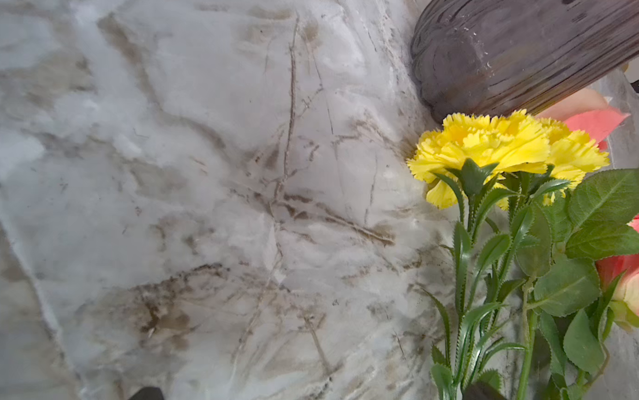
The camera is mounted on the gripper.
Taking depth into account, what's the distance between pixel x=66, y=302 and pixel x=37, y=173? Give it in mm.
48 millimetres
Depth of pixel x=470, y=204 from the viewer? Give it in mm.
193 millimetres
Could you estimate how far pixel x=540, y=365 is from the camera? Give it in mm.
252 millimetres
